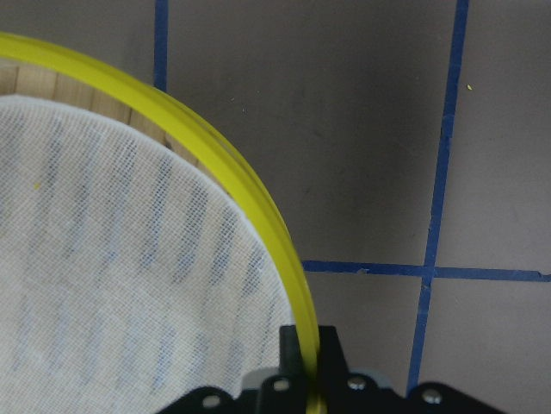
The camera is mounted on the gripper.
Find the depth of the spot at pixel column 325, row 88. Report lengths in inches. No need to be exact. about 13 inches
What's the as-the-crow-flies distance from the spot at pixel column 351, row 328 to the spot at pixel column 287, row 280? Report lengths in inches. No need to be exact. about 10 inches
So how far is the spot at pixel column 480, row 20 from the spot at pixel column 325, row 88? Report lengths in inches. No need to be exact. about 5 inches
